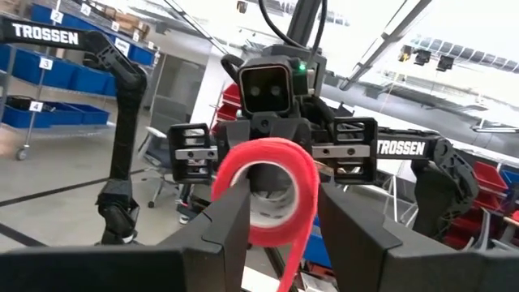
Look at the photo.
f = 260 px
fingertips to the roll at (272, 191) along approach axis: 12 mm
